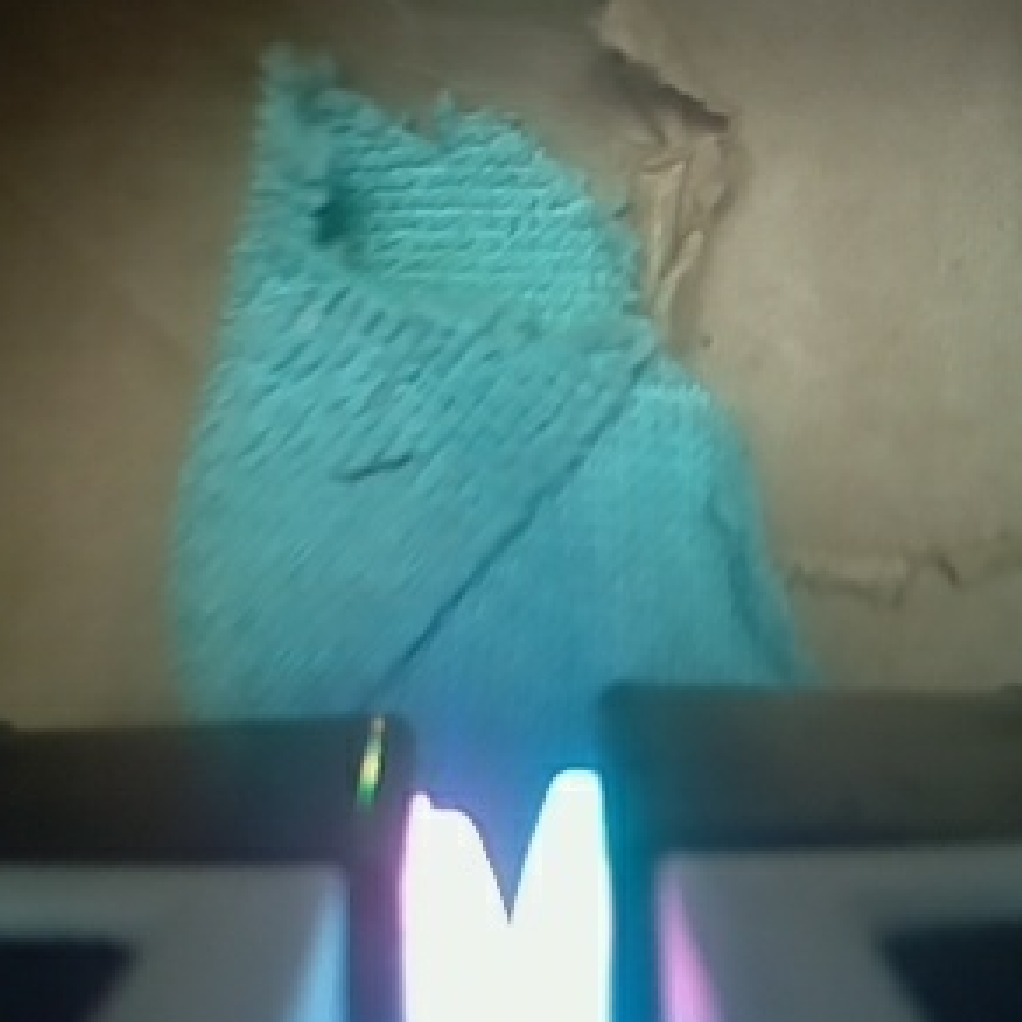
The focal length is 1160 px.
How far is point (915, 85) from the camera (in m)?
0.113
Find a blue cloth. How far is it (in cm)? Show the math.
Position in the image: (470, 509)
Opposite edges: (201, 420), (760, 535)
Apparent size = √((760 - 201)² + (535 - 420)²) = 571 px
Actual size ≈ 5.9 cm
Distance = focal length × actual size / apparent size = 1160 × 5.9 / 571 = 12.0 cm
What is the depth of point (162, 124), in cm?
12.3
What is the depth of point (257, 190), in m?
0.122
